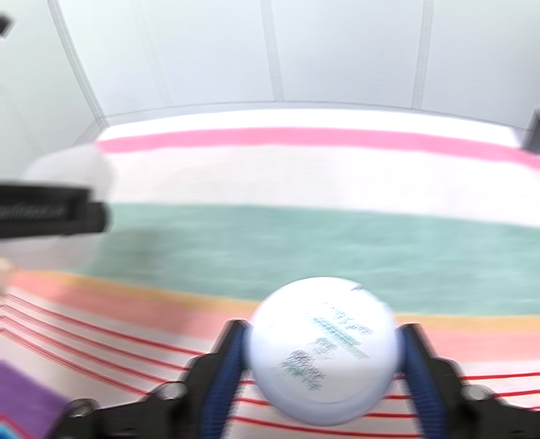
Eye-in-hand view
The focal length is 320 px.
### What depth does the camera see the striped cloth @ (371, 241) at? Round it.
9in

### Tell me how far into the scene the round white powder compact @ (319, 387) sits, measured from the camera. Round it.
4in

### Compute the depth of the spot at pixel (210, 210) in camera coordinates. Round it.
11in

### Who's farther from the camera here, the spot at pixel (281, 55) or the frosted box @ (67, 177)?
the spot at pixel (281, 55)

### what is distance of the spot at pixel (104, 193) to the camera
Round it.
7in

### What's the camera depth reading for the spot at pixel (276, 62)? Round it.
38in

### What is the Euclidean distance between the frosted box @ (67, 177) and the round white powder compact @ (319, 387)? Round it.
7in

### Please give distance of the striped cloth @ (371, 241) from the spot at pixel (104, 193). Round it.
7in

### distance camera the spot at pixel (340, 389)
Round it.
4in

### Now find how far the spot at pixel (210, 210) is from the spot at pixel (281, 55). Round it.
33in

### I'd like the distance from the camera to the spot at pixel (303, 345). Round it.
4in

